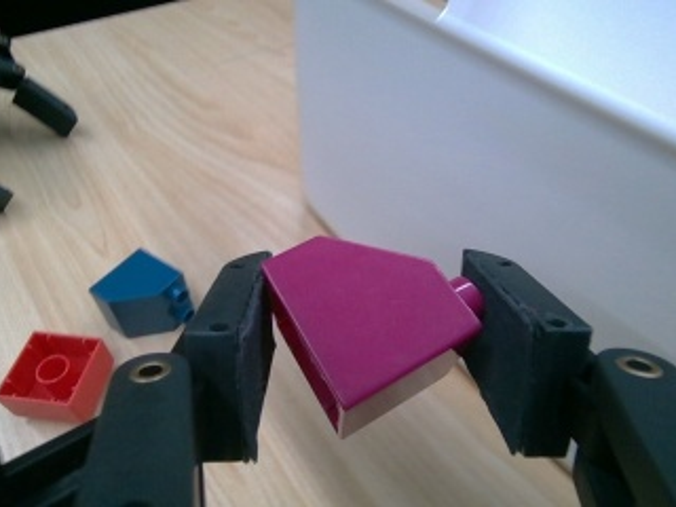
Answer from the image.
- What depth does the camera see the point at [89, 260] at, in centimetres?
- 25.4 centimetres
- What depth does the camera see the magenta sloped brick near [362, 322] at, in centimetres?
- 8.4 centimetres
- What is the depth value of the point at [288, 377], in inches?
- 8.5 inches
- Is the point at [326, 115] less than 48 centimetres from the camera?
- yep
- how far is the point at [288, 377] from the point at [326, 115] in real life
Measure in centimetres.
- 12.3 centimetres
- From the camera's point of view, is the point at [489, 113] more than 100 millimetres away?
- yep
